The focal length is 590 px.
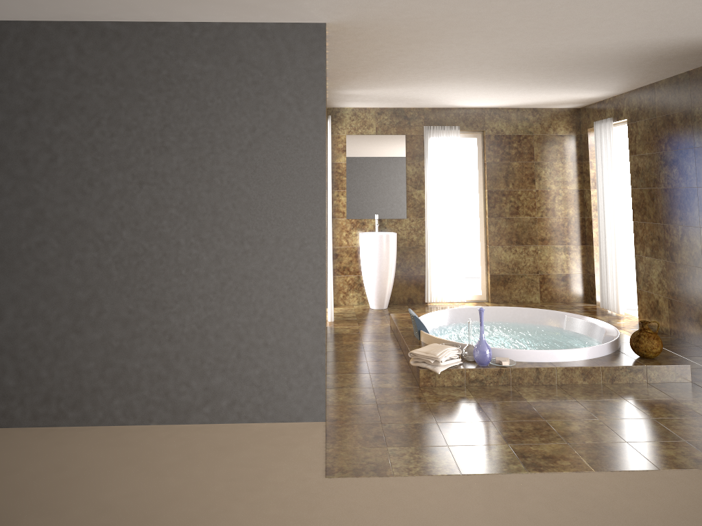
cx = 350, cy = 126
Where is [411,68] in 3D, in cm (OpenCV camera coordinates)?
(55, -52, 533)

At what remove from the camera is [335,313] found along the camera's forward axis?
690 cm

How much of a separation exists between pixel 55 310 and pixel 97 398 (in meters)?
0.59

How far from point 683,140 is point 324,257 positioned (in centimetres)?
381

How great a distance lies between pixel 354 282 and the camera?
7.45 meters

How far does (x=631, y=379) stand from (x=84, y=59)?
4.41m

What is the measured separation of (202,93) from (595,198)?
18.3 ft

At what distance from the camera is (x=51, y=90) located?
12.4 feet

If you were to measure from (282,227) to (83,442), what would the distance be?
1619 millimetres

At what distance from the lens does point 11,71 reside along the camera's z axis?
378 centimetres

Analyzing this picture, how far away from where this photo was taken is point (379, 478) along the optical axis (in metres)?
2.89

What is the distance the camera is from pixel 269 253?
3712 mm

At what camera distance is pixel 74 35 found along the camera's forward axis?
12.5ft

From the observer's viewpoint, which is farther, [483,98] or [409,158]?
[409,158]

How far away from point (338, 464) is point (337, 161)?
476cm

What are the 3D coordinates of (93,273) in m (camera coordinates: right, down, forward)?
(-1.59, 0.91, 3.65)

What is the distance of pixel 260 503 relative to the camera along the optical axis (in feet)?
8.74

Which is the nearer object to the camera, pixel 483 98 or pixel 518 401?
pixel 518 401

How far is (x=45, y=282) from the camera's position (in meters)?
3.64

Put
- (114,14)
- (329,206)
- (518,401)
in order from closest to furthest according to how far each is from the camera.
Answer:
1. (114,14)
2. (518,401)
3. (329,206)

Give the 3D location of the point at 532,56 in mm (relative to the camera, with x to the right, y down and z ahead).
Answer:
(1493, -580, 4877)

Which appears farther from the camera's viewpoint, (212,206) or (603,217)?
(603,217)

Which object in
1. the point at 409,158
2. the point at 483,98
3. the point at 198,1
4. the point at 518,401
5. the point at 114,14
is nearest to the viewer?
the point at 198,1
